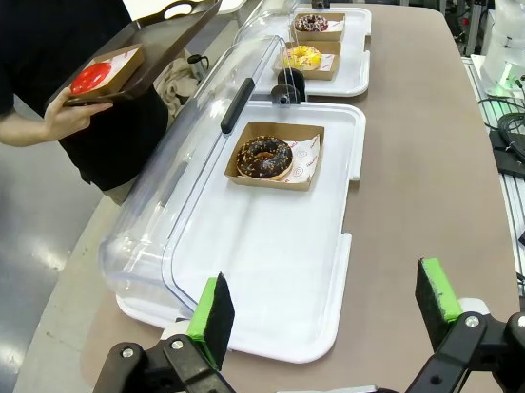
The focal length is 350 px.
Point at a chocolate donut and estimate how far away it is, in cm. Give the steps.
Position in the image: (264, 157)
Edge pixels: (236, 157), (292, 157)
Span in the image = 292 - 236 = 56 px
Physical span: about 9.3 cm
Distance = focal length * physical span / span in the image = 350 * 9.3 / 56 = 58.1 cm
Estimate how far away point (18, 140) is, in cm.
51.4
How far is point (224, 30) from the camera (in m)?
2.801
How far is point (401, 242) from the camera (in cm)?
46.7
